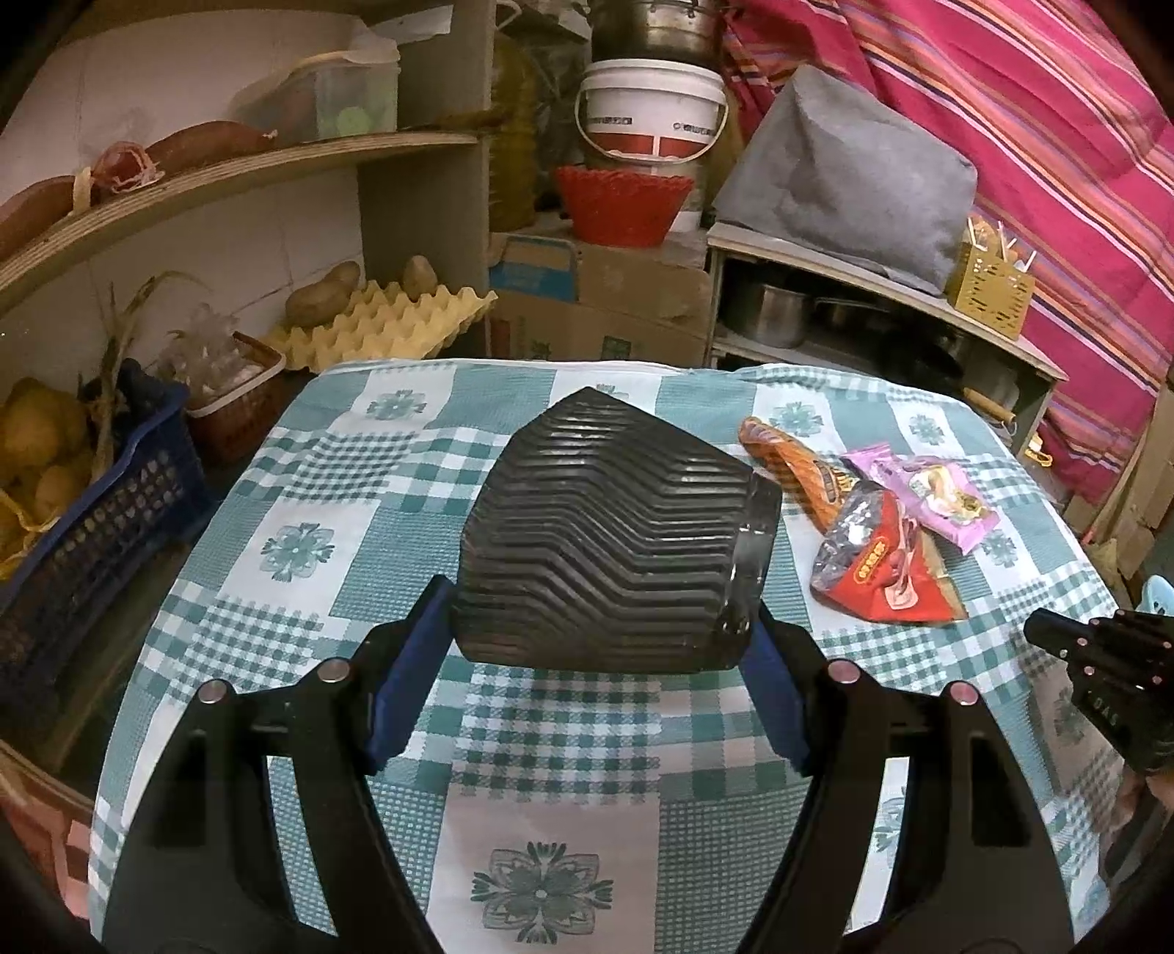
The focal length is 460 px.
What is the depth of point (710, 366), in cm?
78.9
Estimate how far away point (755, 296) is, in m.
0.774
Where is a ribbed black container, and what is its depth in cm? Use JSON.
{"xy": [610, 536], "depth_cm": 10.2}
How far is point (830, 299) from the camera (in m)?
0.775
